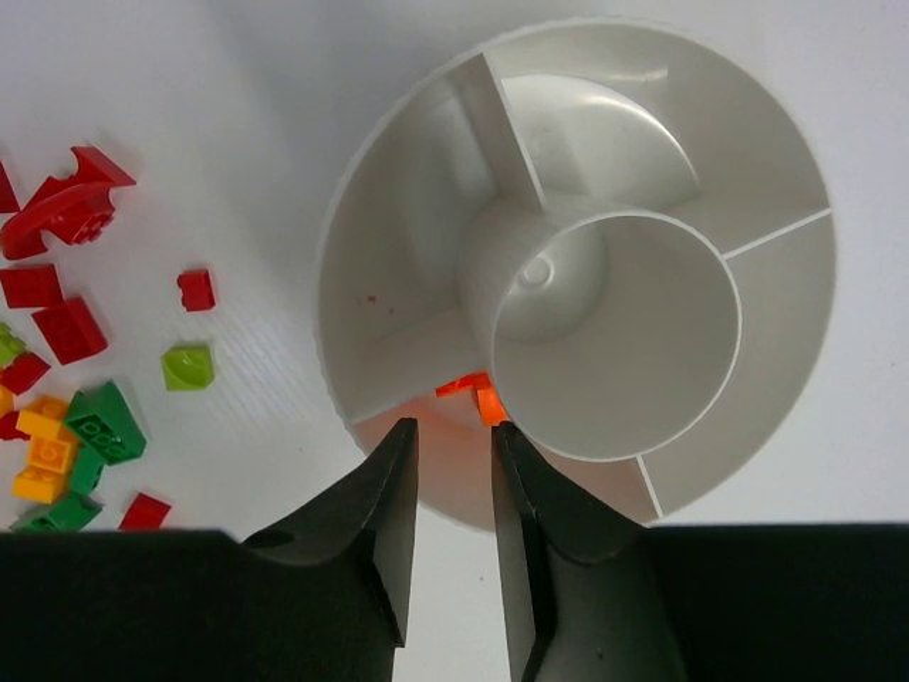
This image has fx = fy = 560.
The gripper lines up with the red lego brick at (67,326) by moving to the left.
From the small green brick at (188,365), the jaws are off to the right as seen in the photo.
